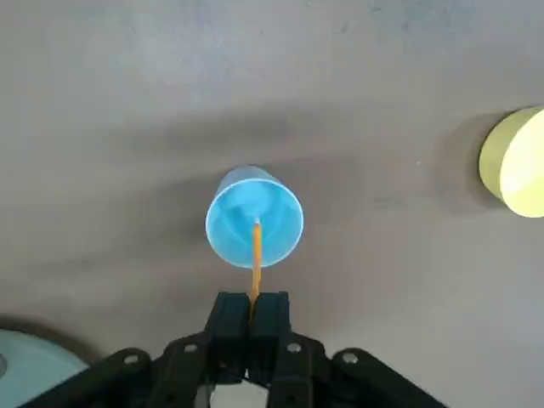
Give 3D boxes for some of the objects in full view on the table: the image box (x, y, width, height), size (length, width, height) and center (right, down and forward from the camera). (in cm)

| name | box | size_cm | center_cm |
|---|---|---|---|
| blue cup | [206, 166, 97, 103] | [7.6, 7.3, 7.9] | [-1.9, 0.2, 29.5] |

